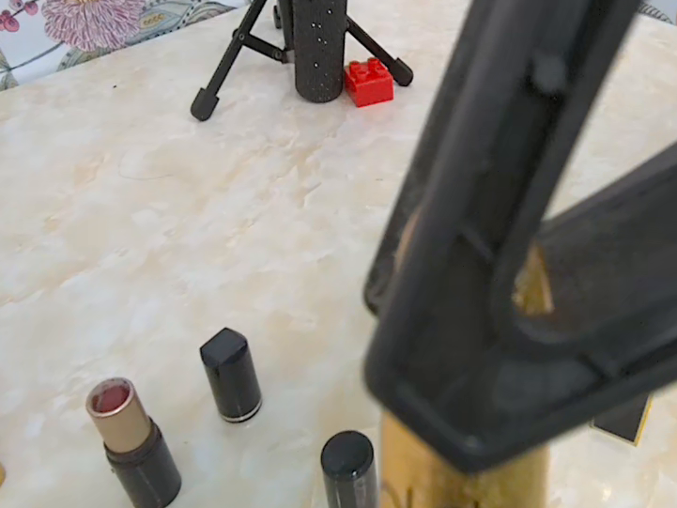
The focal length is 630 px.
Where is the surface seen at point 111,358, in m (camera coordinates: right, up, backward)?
(-0.111, -0.049, -0.354)

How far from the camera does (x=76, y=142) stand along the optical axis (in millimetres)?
505

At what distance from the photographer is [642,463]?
0.891 feet

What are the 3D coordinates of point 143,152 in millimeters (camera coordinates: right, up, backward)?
(-135, 70, -488)

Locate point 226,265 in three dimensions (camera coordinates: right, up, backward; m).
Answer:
(-0.062, -0.005, -0.395)

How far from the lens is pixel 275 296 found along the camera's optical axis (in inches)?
14.70

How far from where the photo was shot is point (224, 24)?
2.105ft

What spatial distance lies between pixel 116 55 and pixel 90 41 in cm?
5.2

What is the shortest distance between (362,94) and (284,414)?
0.897 feet

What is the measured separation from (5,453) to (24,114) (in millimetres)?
301

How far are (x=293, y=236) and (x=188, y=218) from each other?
0.236 feet

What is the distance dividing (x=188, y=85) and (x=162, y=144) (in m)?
0.085

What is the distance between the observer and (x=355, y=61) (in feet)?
1.689

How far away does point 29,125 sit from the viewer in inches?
20.76

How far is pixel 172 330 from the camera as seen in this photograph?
364 millimetres

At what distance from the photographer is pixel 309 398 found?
321 mm

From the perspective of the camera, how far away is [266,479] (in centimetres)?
29.4

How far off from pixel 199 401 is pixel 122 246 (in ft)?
0.427
